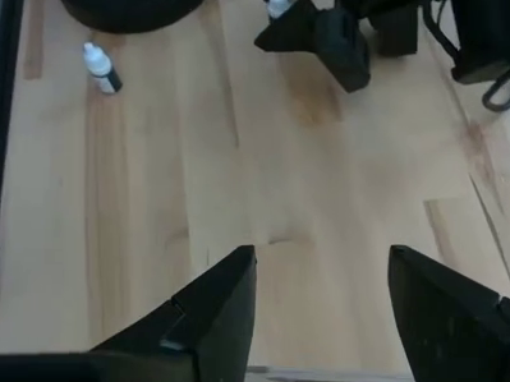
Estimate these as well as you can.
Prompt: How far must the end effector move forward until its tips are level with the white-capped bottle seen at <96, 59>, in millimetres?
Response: Along the tool axis, the white-capped bottle seen at <96, 59> sits beyond the tool tip by 244 millimeters.

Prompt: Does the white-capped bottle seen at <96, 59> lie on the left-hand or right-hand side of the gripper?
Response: Horizontally, the white-capped bottle seen at <96, 59> is offset from the gripper to the left.

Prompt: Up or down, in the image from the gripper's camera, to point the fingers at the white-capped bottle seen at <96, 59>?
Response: From the wrist cam's viewpoint, getting the tool on the white-capped bottle seen at <96, 59> means going up.

